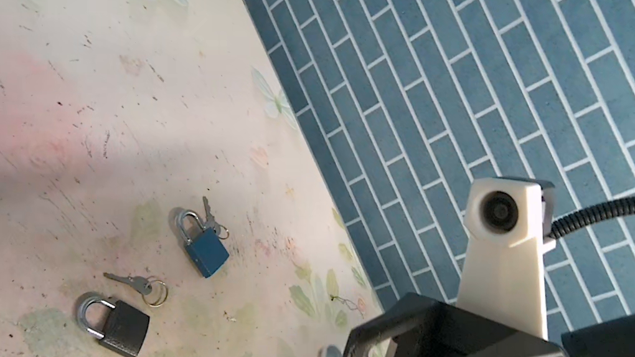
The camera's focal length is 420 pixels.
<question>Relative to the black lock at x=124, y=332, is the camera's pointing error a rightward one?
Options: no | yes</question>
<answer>yes</answer>
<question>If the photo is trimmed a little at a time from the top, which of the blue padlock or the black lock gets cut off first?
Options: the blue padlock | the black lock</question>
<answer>the blue padlock</answer>
